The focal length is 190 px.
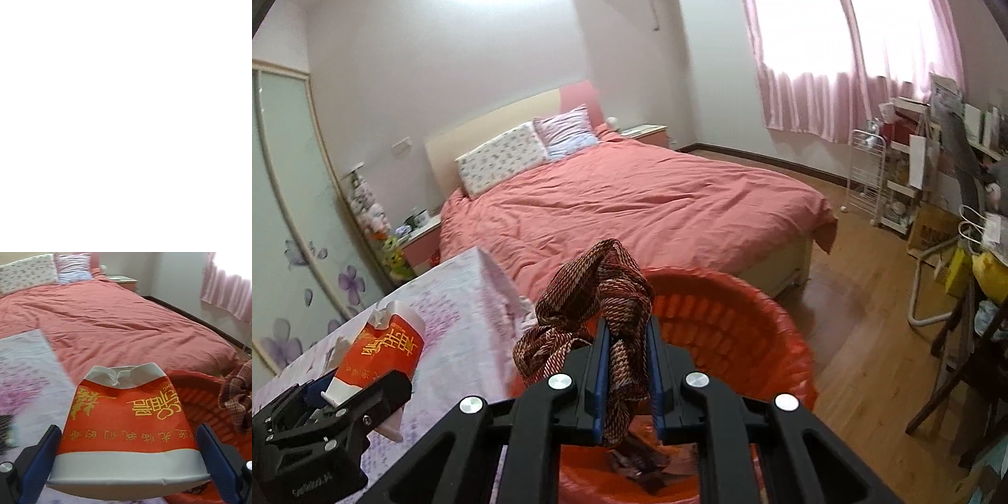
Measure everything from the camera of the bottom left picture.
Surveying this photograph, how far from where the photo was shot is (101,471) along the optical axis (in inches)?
3.14

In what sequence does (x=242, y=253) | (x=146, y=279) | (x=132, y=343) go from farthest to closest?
(x=146, y=279) > (x=242, y=253) > (x=132, y=343)

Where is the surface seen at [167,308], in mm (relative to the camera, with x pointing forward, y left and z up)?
(2940, -675, 1123)

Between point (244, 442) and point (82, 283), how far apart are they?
2.019m

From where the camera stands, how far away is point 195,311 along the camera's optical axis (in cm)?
256.5

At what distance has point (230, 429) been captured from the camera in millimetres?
371

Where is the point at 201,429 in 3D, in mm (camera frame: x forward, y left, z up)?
(97, -41, -28)

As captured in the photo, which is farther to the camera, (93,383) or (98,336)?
(98,336)

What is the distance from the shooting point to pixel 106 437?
0.307 feet

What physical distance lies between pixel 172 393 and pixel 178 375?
0.272 m

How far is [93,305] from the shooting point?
4.526 ft

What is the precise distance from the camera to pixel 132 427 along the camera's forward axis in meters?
0.099

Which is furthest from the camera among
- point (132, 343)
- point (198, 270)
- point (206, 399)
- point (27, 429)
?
point (198, 270)

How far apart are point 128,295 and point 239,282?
4.546 feet

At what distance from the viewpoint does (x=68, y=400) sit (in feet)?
0.944

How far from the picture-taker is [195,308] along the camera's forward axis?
2.542 metres

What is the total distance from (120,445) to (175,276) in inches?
119.96

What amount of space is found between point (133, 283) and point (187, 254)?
3.106 feet

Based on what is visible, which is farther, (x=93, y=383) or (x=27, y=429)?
(x=27, y=429)

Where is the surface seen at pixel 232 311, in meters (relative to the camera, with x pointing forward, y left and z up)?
(2.032, -1.312, 0.822)

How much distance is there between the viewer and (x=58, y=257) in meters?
1.765

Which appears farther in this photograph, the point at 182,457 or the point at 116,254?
the point at 116,254

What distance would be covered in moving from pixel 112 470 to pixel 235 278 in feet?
8.188
